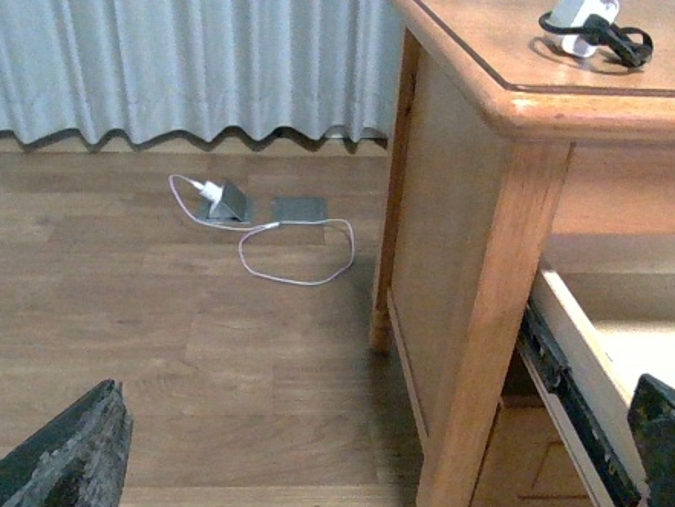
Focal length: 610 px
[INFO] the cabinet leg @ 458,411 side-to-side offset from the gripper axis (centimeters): 10.6 right
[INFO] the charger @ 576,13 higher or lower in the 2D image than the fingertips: higher
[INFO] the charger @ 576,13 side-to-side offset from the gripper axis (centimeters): 15.5 right
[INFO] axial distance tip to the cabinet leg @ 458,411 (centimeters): 28.9
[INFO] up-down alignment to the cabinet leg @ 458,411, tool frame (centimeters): 25.8 down
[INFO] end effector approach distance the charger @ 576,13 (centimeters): 33.4
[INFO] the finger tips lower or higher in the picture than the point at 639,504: higher
